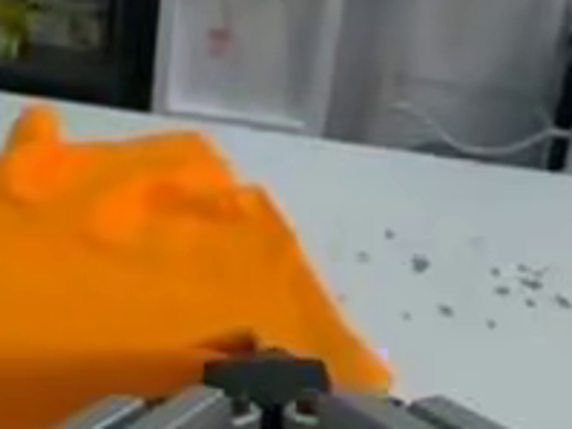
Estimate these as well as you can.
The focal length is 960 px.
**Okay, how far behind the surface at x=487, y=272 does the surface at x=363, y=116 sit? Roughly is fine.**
Roughly 140 cm farther from the camera.

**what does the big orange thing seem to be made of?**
soft fabric

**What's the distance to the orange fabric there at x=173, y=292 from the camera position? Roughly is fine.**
It's about 43 cm away.

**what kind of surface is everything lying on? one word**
table

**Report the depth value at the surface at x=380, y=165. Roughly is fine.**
Maybe 59 cm.

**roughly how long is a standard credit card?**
A standard credit card is about 8.6 cm long.

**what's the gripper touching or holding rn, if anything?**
looks like the orange cloth

